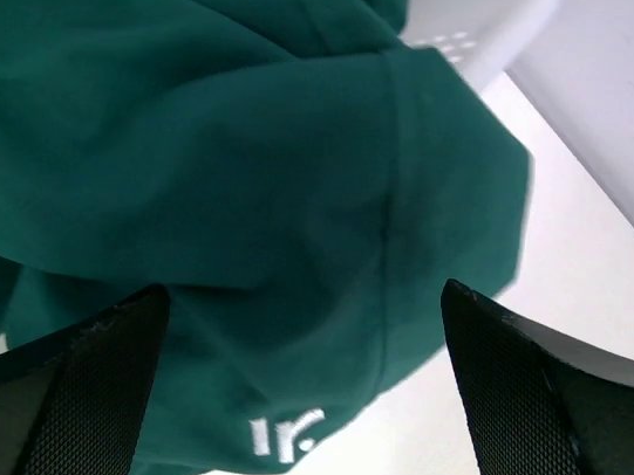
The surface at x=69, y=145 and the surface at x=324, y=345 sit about 0.09 metres from each other.
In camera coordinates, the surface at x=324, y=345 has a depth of 0.14 metres.
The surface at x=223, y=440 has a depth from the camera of 0.16 metres.
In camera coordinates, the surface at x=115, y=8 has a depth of 0.12 metres.
